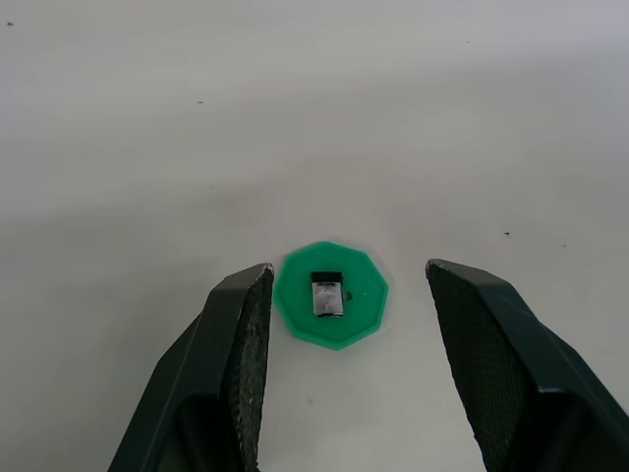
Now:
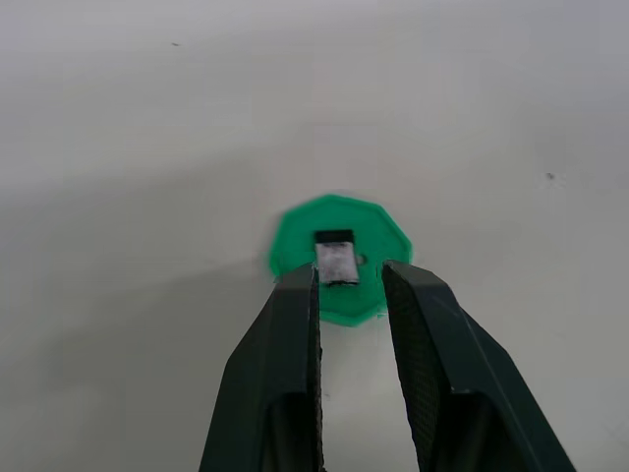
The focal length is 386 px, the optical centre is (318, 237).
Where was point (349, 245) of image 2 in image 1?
[338, 284]
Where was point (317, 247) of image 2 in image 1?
[313, 285]
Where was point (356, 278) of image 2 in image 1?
[341, 311]
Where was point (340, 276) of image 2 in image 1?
[329, 309]
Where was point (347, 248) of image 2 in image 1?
[336, 287]
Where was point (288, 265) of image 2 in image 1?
[290, 296]
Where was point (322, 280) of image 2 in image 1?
[316, 310]
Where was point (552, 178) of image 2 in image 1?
[514, 232]
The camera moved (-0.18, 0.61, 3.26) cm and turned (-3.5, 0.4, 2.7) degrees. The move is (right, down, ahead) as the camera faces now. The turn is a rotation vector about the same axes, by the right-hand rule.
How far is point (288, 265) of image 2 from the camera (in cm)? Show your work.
Match in image 1: (290, 296)
Lens distortion: small
With the camera's turn undone = (290, 296) rotated by (3.5, -0.4, -2.7) degrees = (290, 273)
Shift in y = 273 - 265 = 8 px, too small to triangulate
Depth ≈ 12.9 cm
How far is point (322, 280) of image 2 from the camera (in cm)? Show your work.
Match in image 1: (316, 310)
Lens distortion: small
With the camera's turn undone = (316, 310) rotated by (3.5, -0.4, -2.7) degrees = (316, 286)
Shift in x = 316 - 322 = -6 px, too small to triangulate
Depth ≈ 12.2 cm
